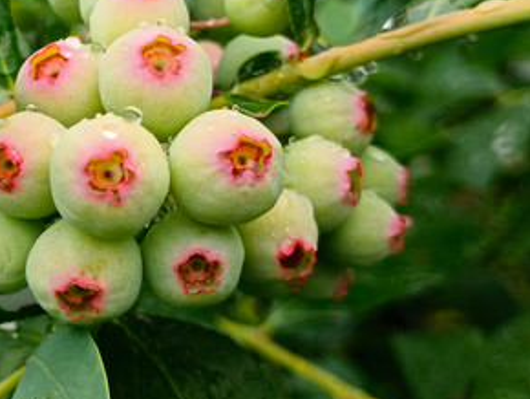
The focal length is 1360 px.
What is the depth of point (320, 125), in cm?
15.6
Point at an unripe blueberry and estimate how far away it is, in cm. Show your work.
Location: (108, 176)
Edges: (95, 118), (123, 237)
Apparent size = sqrt((123 - 95)^2 + (237 - 118)^2) = 122 px
Real size ≈ 1.2 cm
Depth = focal length * real size / apparent size = 1360 * 1.2 / 122 = 13.4 cm
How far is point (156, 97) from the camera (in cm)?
14.1
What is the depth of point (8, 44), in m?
0.166
